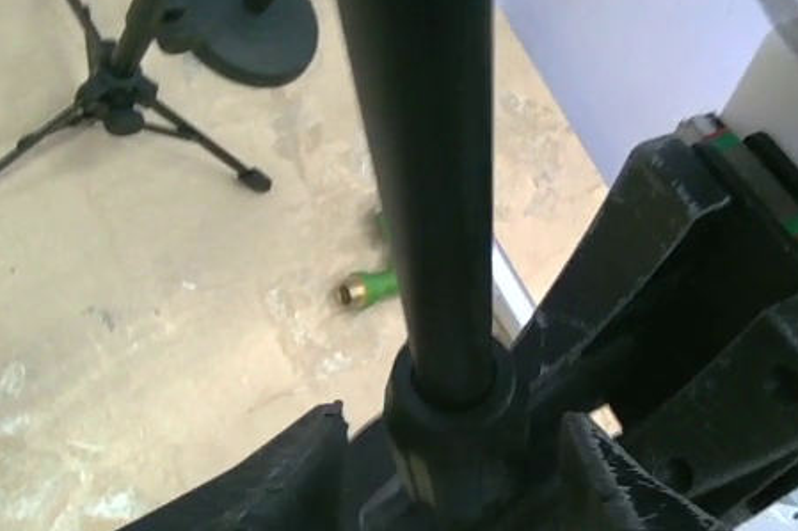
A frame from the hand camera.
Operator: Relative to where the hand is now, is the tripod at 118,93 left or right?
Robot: Easy: left.
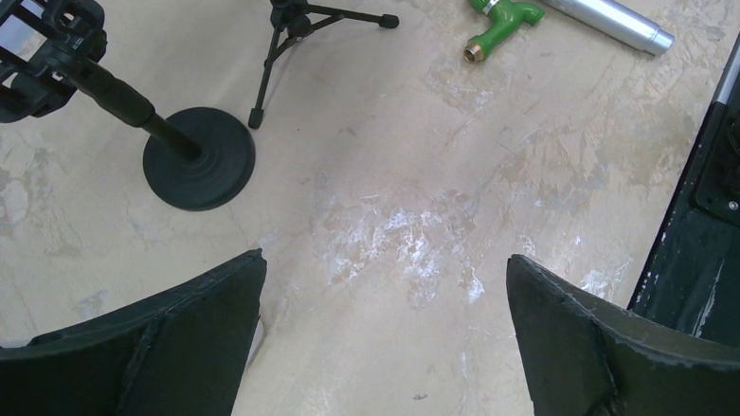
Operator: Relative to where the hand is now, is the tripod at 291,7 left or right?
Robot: Easy: left.
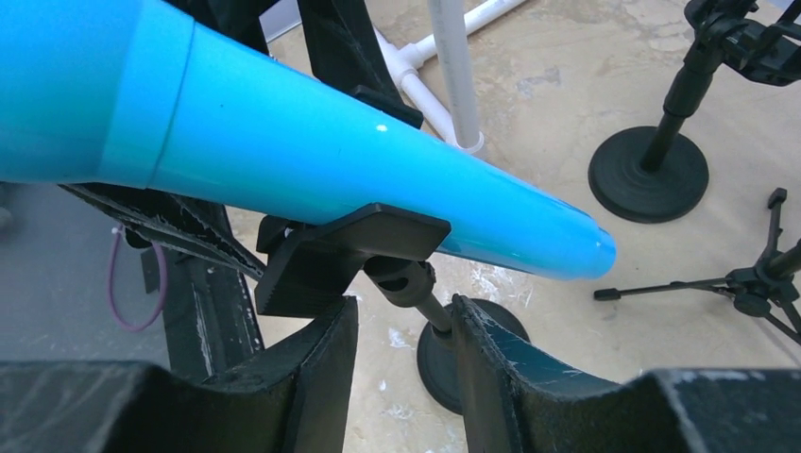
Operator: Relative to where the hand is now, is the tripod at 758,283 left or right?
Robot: Easy: right.
